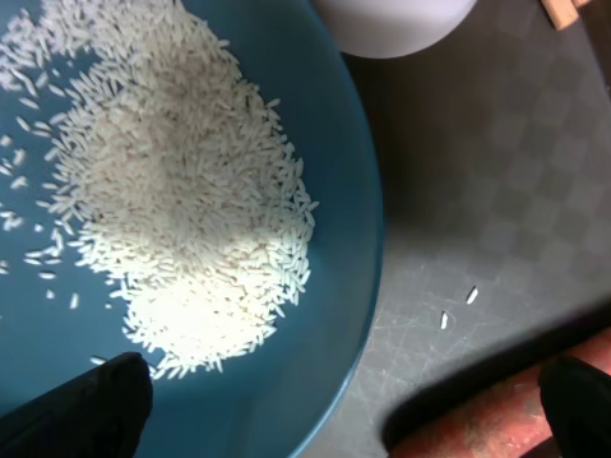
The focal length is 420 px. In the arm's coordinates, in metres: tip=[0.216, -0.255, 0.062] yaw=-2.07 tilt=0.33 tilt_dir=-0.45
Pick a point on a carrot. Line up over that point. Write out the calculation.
Carrot: pixel (507, 411)
Spot straight below the gripper: (343, 326)
Error right in the image ≈ 0.059 m
Error up in the image ≈ -0.036 m
Image right, in the arm's axes = (cos(yaw), sin(yaw)) = (cos(-2.07), sin(-2.07)) = (-0.479, -0.878)
Image up, in the arm's axes = (-sin(yaw), cos(yaw)) = (0.878, -0.479)
Move = error right × image right + error up × image up = 0.059 × (-0.479, -0.878) + (-0.036) × (0.878, -0.479) = (-0.060, -0.035) m
Goal = tip + move = (0.216, -0.255) + (-0.060, -0.035) = (0.156, -0.290) m
Length of the move = √((-0.060)² + (-0.035)²) = 0.069 m
Lined up before the move (within 0.02 m)? 0.069 ≥ 0.02, so no
